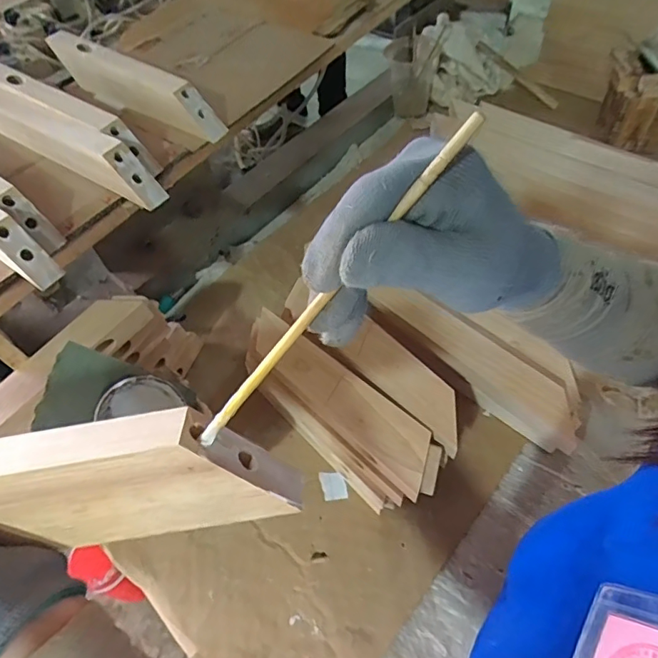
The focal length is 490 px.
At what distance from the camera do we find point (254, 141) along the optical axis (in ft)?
7.77

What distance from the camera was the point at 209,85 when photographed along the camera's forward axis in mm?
698

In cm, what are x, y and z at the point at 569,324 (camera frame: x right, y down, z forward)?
(14.1, -0.3, 28.6)

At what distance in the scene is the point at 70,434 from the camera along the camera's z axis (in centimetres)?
23.6

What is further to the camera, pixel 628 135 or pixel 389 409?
pixel 628 135

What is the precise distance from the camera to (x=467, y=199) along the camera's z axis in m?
0.19

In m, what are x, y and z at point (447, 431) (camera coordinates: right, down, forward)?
(0.128, 0.111, 0.529)

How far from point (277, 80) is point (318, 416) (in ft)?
1.58

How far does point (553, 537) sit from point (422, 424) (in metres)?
0.22

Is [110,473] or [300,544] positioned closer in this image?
[110,473]

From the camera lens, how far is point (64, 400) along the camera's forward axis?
0.48m

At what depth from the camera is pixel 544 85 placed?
1140 mm

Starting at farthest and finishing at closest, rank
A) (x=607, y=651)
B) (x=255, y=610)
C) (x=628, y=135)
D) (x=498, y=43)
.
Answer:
(x=498, y=43) > (x=628, y=135) > (x=255, y=610) > (x=607, y=651)

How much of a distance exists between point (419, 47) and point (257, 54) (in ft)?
1.53

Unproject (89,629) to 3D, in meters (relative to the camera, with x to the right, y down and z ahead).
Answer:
(-0.109, 0.136, 0.222)

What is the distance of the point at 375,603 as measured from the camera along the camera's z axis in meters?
0.55

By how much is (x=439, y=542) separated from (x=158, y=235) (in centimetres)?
62.6

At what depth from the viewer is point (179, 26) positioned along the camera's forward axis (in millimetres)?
817

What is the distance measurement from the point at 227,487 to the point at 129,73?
1.973 feet

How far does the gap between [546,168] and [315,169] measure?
410 mm

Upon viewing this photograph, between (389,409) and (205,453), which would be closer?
(205,453)

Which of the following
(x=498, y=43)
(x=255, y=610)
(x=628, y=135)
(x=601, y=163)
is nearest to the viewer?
(x=255, y=610)

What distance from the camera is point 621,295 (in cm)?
28.6
